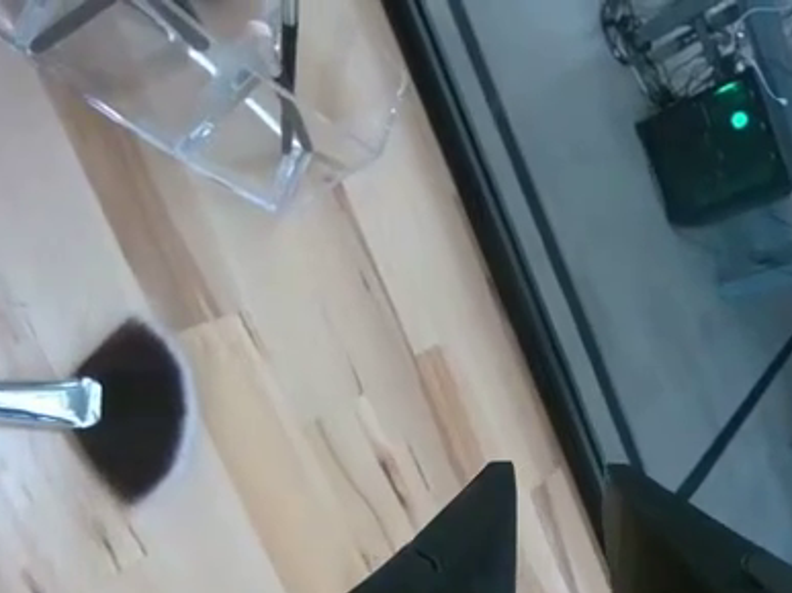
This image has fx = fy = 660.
Lining my fingers up with the fan brush seen at (84, 405) takes a sideways move of 0.165 m left.
Relative to the camera, the fan brush seen at (84, 405) sits at a depth of 0.247 m.
